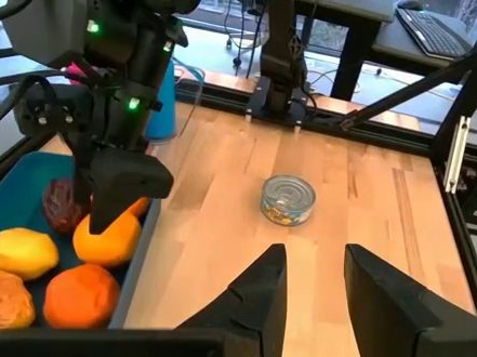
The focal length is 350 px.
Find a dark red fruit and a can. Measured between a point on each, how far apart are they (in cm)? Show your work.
Dark red fruit: at (65, 212), depth ≈ 45.7 cm
Can: at (289, 196), depth ≈ 55.9 cm
Difference across the image ≈ 29.8 cm
Depth difference = 55.9 - 45.7 = 10.2 cm
Total distance = √(difference across the image² + depth difference²) = √(29.8² + 10.2²) = 31.5 cm
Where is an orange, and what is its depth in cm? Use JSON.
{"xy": [106, 249], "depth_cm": 41.7}
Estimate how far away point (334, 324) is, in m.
0.44
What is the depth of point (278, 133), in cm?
73.5
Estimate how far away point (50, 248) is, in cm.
41.6
